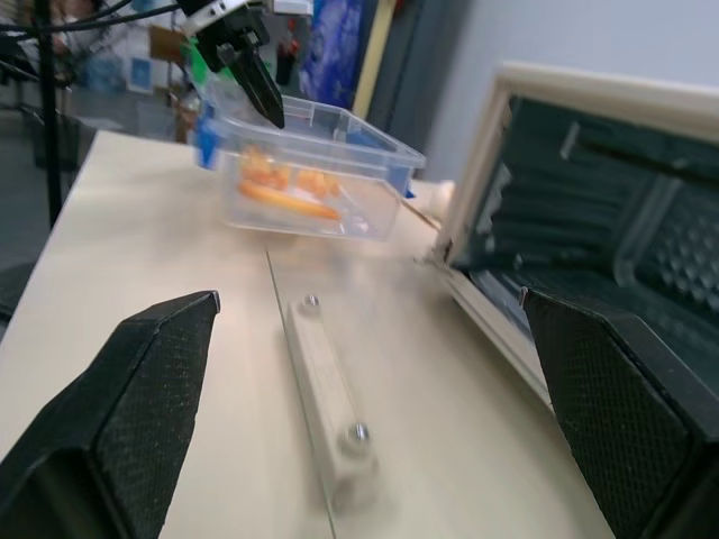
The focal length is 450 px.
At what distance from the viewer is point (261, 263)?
404mm

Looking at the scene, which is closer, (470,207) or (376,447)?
(376,447)

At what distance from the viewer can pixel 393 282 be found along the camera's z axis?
1.370 feet

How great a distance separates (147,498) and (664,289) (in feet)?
1.570

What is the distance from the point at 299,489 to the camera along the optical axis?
0.667 ft

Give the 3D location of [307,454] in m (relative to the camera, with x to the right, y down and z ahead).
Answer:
(-0.023, 0.093, 0.222)

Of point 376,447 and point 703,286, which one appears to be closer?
point 376,447

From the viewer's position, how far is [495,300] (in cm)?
34.2

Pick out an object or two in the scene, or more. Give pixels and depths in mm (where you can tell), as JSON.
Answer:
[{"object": "door handle", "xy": [327, 417], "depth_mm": 214}, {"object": "container", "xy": [309, 168]}]

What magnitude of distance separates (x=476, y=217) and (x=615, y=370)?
29.5 cm

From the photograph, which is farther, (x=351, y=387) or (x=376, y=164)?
(x=376, y=164)

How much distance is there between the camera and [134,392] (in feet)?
0.206

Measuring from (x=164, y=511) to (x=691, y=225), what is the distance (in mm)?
473

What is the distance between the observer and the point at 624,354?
0.068 metres

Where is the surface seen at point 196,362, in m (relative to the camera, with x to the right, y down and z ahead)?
(-0.031, 0.019, 0.088)

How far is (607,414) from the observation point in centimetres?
7.1

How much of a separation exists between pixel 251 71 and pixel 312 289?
20.6cm

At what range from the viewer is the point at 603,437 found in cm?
7.2
